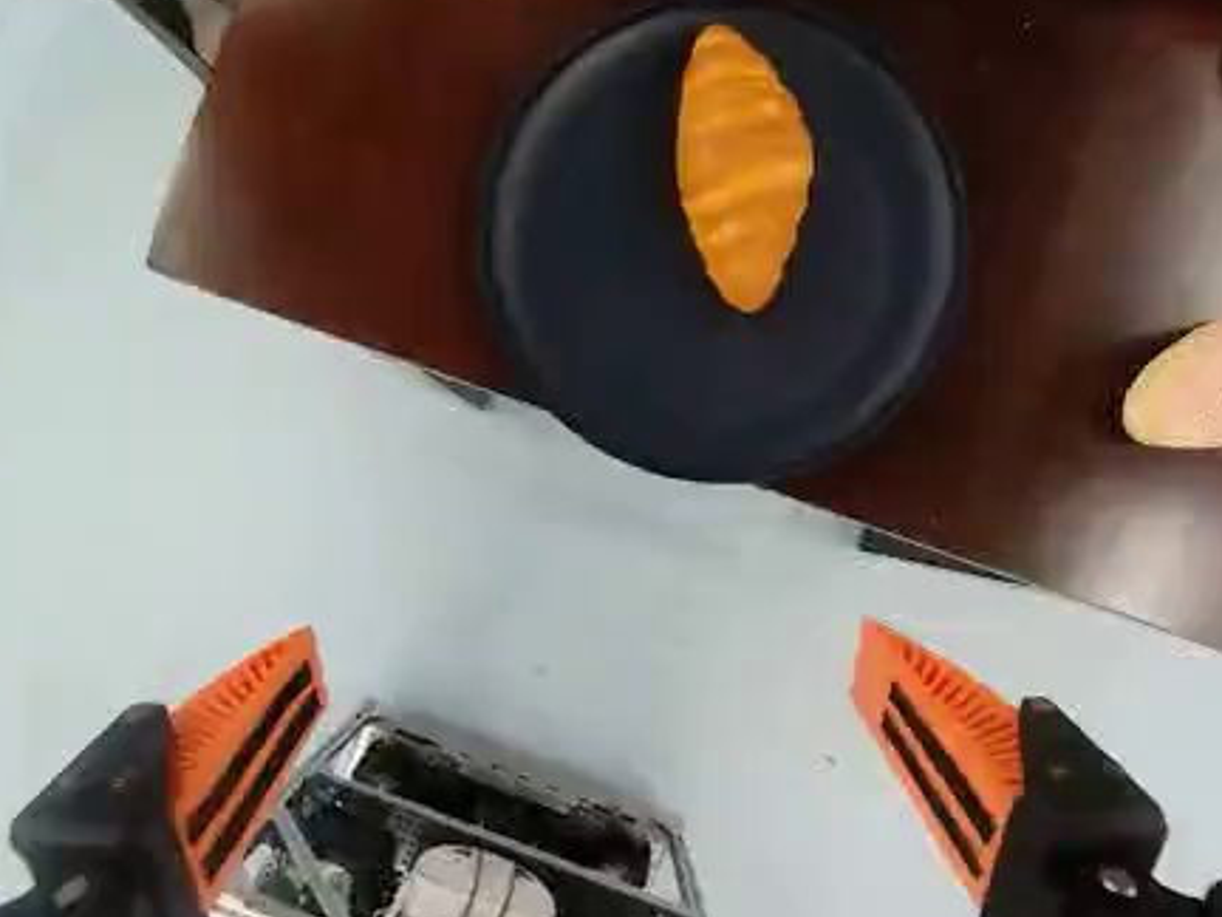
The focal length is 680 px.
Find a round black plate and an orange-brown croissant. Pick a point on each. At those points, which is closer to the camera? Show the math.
Round black plate: at (688, 386), depth ≈ 36.1 cm
Orange-brown croissant: at (745, 140), depth ≈ 31.5 cm
Compare the depths: 31.5 < 36.1
Closer to the camera: orange-brown croissant
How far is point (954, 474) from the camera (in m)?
0.371
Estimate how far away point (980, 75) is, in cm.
36.6
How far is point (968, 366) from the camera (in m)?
0.370
